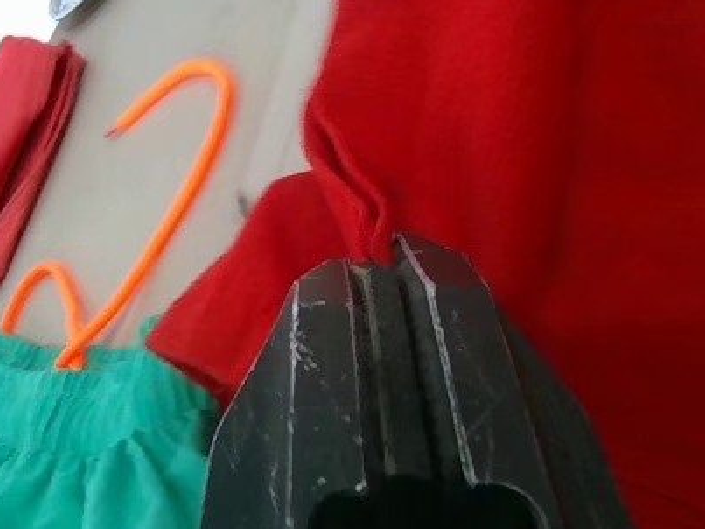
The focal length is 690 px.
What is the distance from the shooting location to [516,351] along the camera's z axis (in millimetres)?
69

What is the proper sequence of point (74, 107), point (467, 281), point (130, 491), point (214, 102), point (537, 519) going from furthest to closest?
point (74, 107)
point (214, 102)
point (130, 491)
point (467, 281)
point (537, 519)

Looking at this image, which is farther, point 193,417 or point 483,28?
point 193,417

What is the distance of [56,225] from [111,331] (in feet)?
0.486

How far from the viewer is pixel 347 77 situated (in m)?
0.130

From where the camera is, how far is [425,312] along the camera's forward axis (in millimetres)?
71

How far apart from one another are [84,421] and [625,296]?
157 millimetres

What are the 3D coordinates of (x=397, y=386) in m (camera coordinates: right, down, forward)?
(0.004, 0.012, 0.067)

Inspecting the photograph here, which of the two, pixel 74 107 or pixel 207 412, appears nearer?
pixel 207 412

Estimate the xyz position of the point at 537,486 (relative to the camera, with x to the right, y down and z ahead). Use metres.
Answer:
(0.015, 0.018, 0.057)

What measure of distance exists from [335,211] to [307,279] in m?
0.040

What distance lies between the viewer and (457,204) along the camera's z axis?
11.1 cm

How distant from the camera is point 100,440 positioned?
18.6 cm

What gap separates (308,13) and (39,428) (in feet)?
0.533

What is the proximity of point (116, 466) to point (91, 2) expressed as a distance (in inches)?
18.65

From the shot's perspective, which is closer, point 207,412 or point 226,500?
point 226,500

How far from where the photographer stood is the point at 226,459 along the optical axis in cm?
6.1

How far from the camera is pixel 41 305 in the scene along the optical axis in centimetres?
31.4

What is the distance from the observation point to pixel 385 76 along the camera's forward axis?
0.130 metres

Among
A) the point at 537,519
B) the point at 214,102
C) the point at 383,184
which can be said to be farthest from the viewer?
the point at 214,102

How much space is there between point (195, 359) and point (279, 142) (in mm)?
94

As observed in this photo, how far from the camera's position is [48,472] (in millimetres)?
195

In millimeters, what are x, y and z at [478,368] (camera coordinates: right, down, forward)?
(12, 10, 65)
